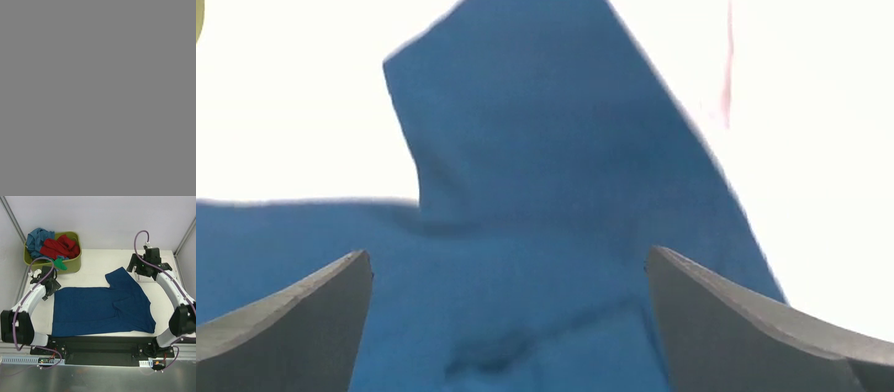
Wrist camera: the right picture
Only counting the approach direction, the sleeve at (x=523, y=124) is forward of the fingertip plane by 0.170 metres.
